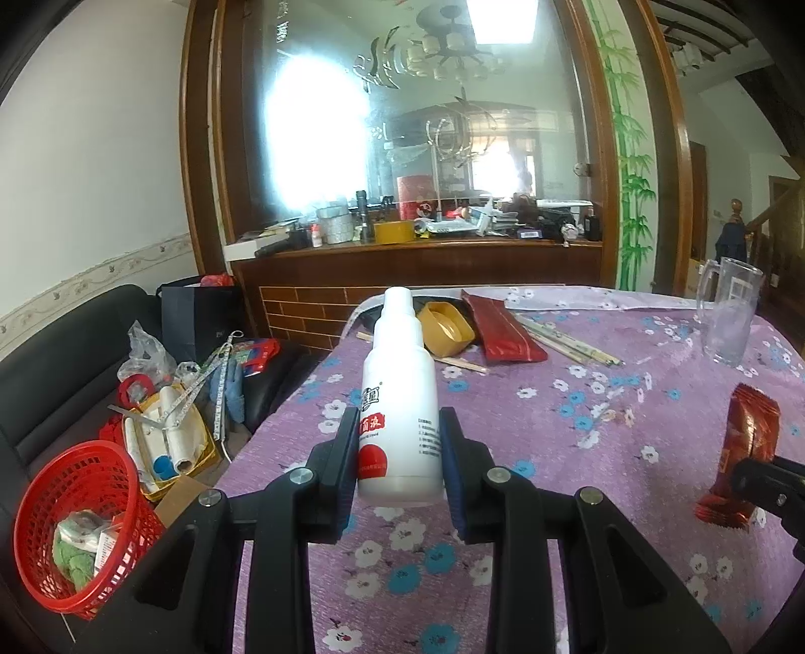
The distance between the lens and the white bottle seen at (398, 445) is 10 cm.
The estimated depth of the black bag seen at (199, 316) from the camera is 87 cm.
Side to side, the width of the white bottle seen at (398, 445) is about 3 cm.
